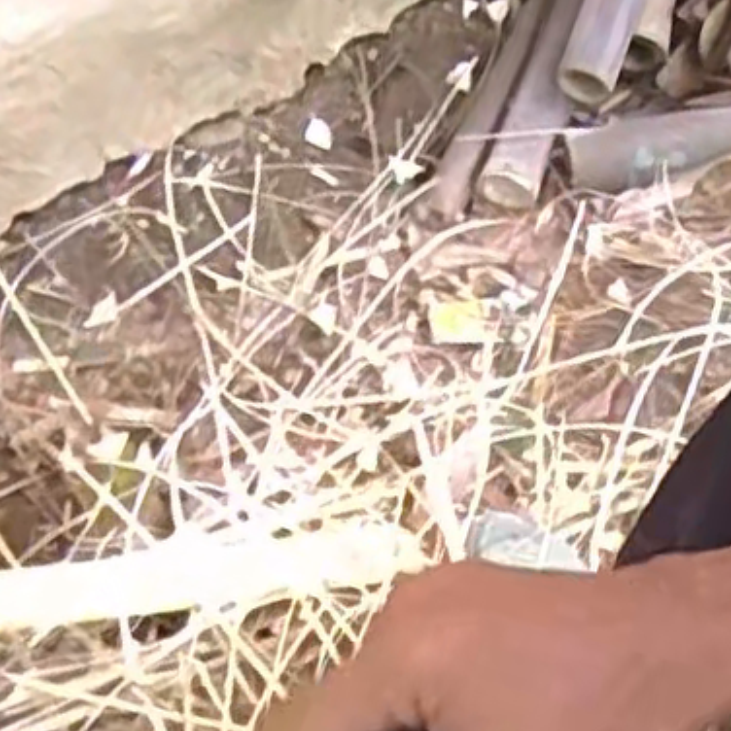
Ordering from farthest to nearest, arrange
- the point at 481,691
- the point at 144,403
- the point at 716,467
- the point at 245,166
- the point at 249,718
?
the point at 245,166 → the point at 144,403 → the point at 249,718 → the point at 716,467 → the point at 481,691

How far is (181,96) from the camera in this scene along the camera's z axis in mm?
1429

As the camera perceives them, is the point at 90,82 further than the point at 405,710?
Yes

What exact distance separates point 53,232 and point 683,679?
115.4 centimetres

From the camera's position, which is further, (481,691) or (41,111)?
(41,111)

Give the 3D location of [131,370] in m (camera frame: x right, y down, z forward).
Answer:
(-0.248, 0.002, 1.334)

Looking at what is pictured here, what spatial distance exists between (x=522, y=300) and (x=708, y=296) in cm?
20.7

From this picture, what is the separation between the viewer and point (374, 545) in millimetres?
1097

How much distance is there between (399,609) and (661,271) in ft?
3.30

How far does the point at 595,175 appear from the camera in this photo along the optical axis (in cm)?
138.8

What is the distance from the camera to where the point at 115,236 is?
138.9 centimetres

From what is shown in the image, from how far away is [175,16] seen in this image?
1.38m

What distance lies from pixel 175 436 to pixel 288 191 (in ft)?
1.15

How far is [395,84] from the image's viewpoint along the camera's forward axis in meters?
1.52

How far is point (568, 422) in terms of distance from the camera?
1.19 m

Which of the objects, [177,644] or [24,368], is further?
[24,368]

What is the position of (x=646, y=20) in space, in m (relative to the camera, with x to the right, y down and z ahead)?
(0.352, -0.435, 1.437)

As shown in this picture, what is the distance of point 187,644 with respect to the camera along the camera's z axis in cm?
104.2

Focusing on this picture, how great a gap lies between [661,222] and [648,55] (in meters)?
0.25

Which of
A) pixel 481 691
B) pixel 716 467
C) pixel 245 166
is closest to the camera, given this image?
pixel 481 691

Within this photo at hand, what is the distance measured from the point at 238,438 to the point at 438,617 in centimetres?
89.1

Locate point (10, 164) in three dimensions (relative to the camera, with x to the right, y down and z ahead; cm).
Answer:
(-38.3, -22.2, 135.2)

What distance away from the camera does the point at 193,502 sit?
1146mm
